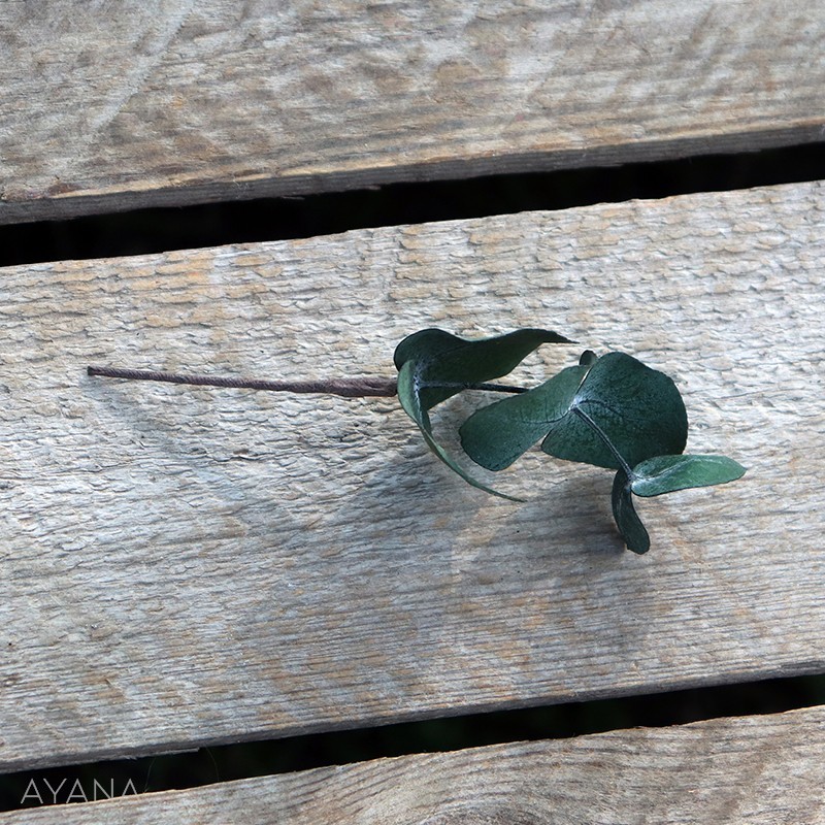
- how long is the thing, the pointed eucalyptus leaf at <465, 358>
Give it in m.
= 0.033
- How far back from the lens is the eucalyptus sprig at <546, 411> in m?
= 0.262
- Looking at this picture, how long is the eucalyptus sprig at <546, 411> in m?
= 0.129
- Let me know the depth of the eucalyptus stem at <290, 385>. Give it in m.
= 0.274
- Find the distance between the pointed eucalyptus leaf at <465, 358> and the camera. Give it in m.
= 0.262
